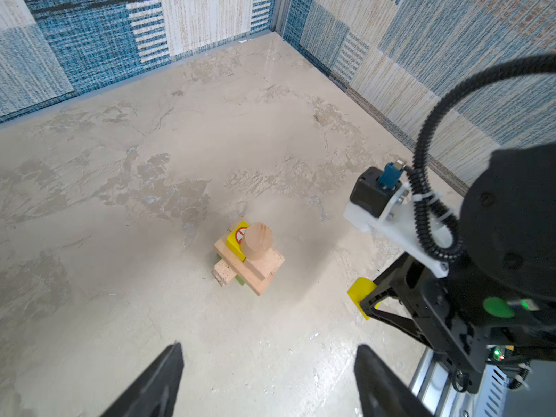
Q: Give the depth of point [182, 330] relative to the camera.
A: 314 mm
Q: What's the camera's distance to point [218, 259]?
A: 364 mm
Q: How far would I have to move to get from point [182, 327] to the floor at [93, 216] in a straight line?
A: 205 mm
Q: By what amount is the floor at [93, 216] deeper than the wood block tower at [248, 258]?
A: 90 mm
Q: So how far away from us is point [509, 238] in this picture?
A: 103 mm
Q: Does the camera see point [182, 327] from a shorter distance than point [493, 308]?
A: No
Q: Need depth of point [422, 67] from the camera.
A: 530 mm
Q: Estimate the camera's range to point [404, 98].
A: 590 mm
